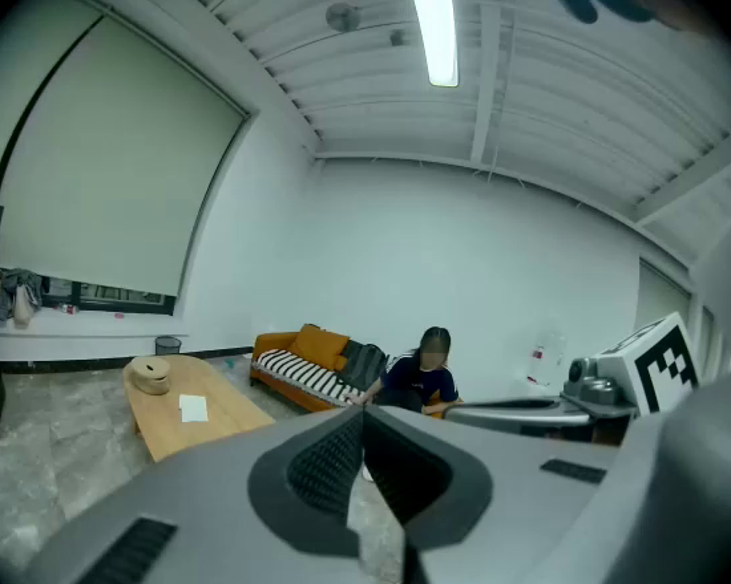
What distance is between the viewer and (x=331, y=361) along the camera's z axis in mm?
1683

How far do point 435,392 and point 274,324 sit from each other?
1.936 meters

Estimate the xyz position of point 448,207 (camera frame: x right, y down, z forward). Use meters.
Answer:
(0.830, -0.851, 1.868)

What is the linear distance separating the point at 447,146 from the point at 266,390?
305.1cm

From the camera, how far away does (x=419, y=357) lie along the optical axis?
1.159 metres

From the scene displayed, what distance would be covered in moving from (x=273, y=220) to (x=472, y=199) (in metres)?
2.137

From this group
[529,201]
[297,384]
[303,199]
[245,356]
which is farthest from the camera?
[303,199]

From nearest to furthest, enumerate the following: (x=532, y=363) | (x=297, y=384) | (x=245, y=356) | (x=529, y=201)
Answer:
(x=297, y=384), (x=532, y=363), (x=529, y=201), (x=245, y=356)

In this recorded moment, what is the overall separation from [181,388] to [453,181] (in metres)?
2.677

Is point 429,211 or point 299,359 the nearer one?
point 299,359

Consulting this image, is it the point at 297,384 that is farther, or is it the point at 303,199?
the point at 303,199

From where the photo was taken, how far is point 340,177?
229.7cm

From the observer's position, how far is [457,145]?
177.1 centimetres

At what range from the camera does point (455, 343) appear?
5.514ft

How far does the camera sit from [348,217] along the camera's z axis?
2166 millimetres

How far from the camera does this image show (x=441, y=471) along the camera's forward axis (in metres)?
0.048

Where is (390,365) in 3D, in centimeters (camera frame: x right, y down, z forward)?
(16.5, 48.7, 126.0)

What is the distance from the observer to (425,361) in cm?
111.5

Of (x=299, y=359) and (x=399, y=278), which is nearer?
(x=299, y=359)

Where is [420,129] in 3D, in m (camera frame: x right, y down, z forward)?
(0.578, -1.692, 1.748)

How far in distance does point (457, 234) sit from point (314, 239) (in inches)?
60.62

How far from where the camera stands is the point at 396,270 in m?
1.922

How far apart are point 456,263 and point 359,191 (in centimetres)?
133.0
